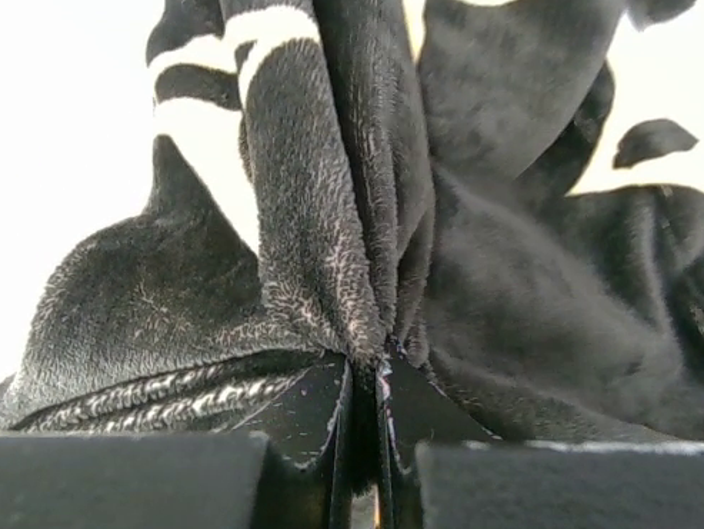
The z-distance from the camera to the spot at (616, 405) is 22.6 centimeters.
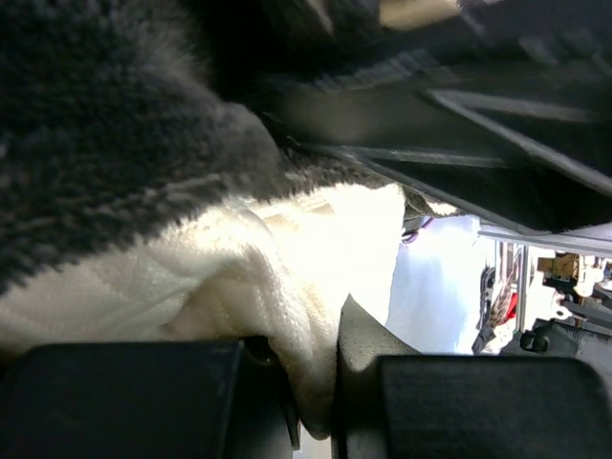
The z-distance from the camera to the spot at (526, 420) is 3.0 centimeters.
